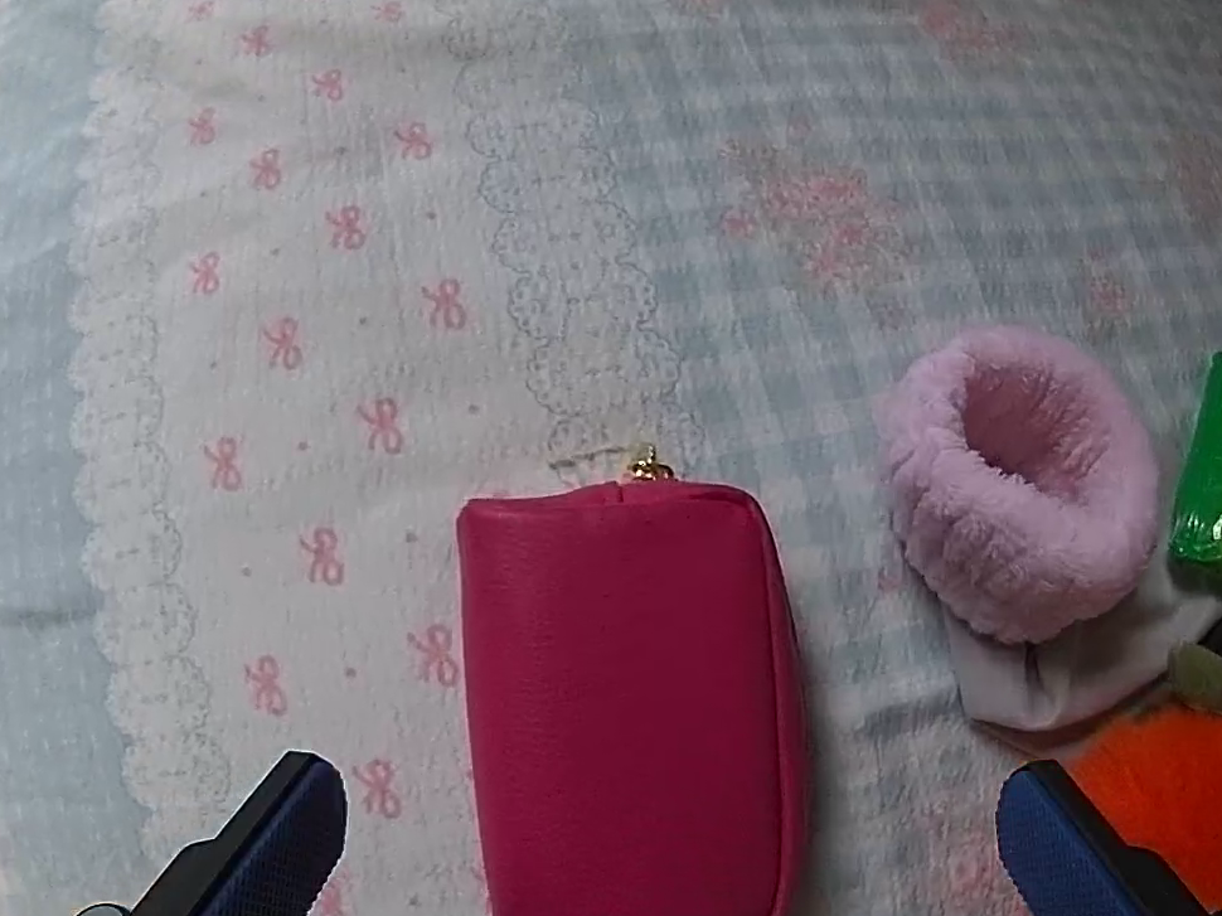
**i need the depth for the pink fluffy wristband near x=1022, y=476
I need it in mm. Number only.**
169

